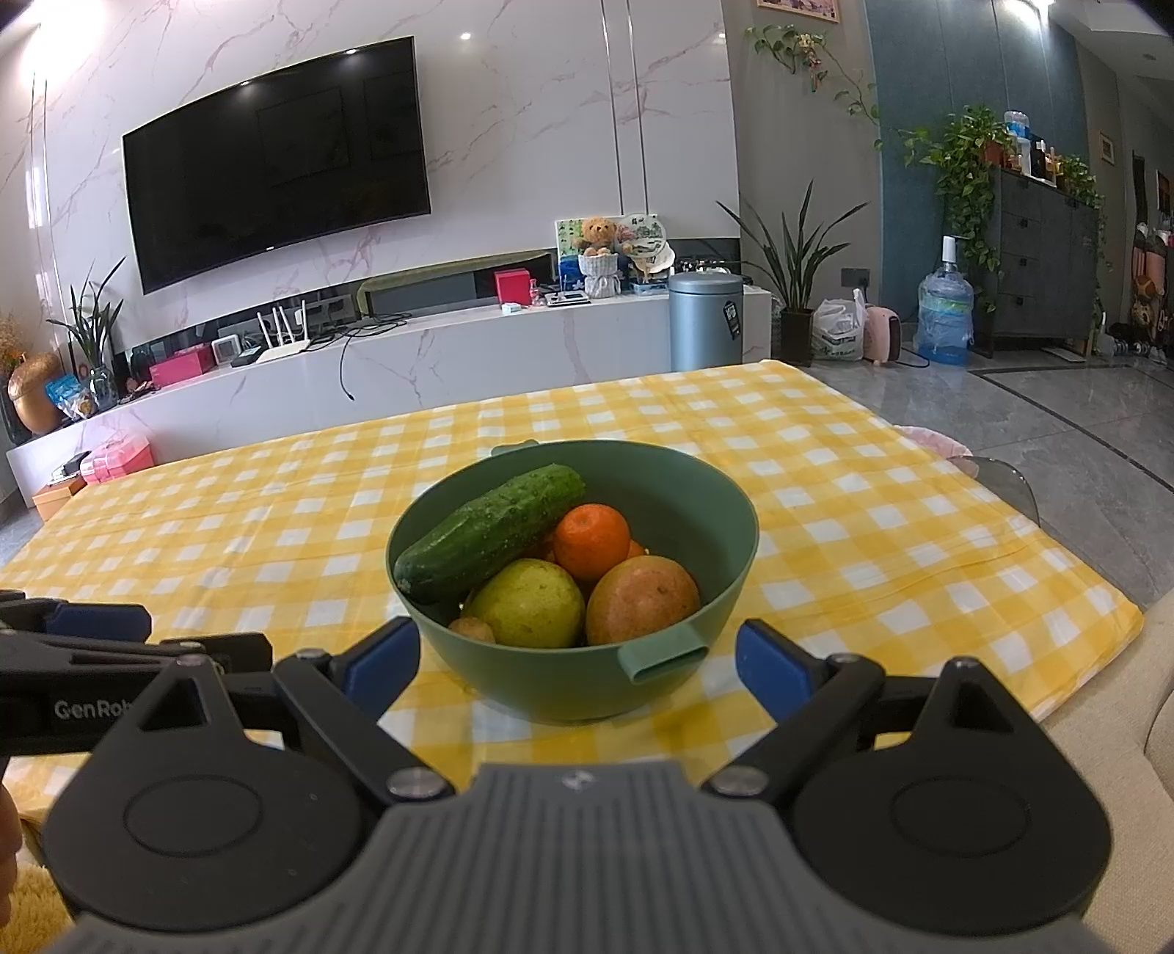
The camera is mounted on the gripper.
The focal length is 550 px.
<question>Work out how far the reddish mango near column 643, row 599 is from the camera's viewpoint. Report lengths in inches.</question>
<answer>10.3 inches, roughly.</answer>
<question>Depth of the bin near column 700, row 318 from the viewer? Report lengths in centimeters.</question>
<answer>Somewhere near 164.4 centimeters.</answer>
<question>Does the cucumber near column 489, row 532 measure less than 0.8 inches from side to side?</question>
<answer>No</answer>
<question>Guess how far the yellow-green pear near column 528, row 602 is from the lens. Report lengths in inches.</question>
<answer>Roughly 10.6 inches from the viewpoint.</answer>
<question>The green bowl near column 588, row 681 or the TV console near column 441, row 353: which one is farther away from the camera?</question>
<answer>The TV console is further away.</answer>
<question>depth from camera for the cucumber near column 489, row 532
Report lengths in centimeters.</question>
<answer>The camera is 27.2 centimeters from the cucumber near column 489, row 532.</answer>
